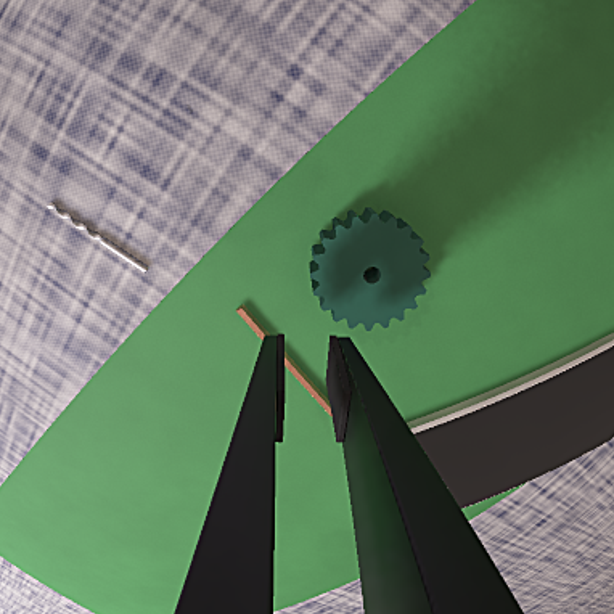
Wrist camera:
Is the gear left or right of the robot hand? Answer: right
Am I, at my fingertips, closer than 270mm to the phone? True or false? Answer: true
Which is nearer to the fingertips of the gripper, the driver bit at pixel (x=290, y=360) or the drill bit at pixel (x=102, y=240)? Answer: the driver bit
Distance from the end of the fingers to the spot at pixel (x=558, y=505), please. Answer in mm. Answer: 234mm
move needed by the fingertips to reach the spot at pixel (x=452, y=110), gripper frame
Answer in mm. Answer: right 53mm; up 80mm; forward 31mm
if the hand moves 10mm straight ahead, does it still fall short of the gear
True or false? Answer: true
